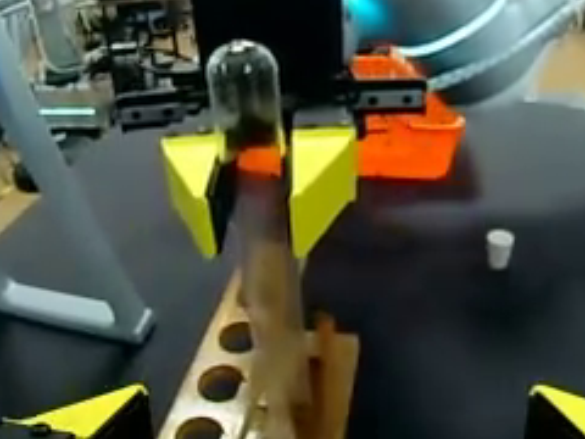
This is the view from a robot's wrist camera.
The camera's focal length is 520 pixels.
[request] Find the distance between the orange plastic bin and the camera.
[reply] 51.4 centimeters.
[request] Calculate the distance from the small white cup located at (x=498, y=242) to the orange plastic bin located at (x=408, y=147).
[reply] 15.3 centimeters.
